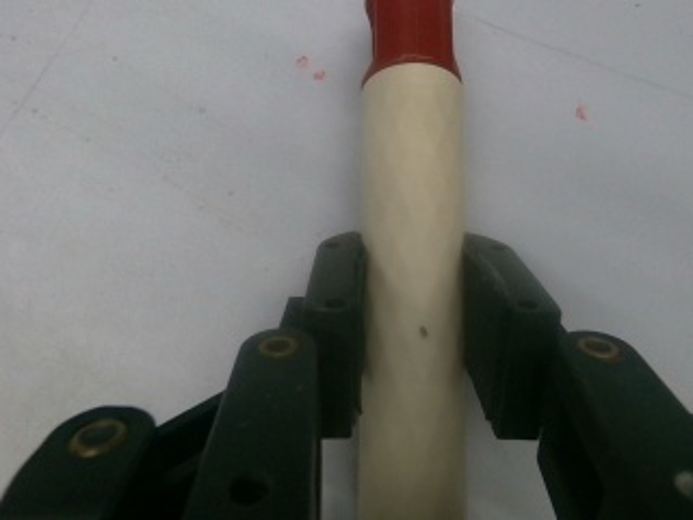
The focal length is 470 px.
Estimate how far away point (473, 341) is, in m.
0.085
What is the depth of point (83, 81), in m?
0.122
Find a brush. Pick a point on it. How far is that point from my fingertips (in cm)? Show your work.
Where the fingertips would meet: pixel (409, 287), depth ≈ 11.2 cm
Brush: pixel (412, 217), depth ≈ 8.9 cm
Forward = object depth − fingertip depth = 8.9 − 11.2 = -2.3 cm
Right of the fingertips ≈ -0.1 cm
Down from the fingertips ≈ -1.4 cm
Total distance = √(forward² + right² + down²) = √((-2.3)² + (-0.1)² + (-1.4)²) = 2.7 cm
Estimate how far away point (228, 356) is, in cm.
10.7
